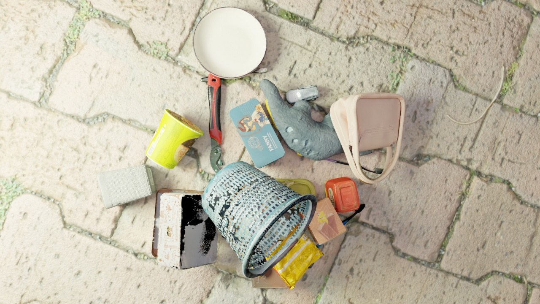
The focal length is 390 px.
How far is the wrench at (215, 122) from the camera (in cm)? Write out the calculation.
Edge pixels: (212, 74), (217, 172)
True span parallel to the image plane: about 25.9 cm
Apparent span = sqrt((217 - 212)^2 + (172 - 74)^2) = 98 px
Depth = focal length * true span / apparent span = 390 * 25.9 / 98 = 103.1 cm
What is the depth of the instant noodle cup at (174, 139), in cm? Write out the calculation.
Edge pixels: (185, 118), (158, 164)
True span parallel to the image plane: about 13.3 cm
Apparent span = sqrt((185 - 158)^2 + (164 - 118)^2) = 53 px
Depth = focal length * true span / apparent span = 390 * 13.3 / 53 = 97.9 cm
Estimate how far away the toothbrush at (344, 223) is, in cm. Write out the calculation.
Edge pixels: (317, 247), (364, 204)
True span parallel to the image plane: about 17.4 cm
Apparent span = sqrt((364 - 317)^2 + (247 - 204)^2) = 64 px
Depth = focal length * true span / apparent span = 390 * 17.4 / 64 = 106.0 cm
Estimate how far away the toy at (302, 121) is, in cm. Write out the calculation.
Edge pixels: (260, 81), (343, 151)
True span parallel to the image plane: about 28.0 cm
Apparent span = sqrt((343 - 260)^2 + (151 - 81)^2) = 109 px
Depth = focal length * true span / apparent span = 390 * 28.0 / 109 = 100.2 cm
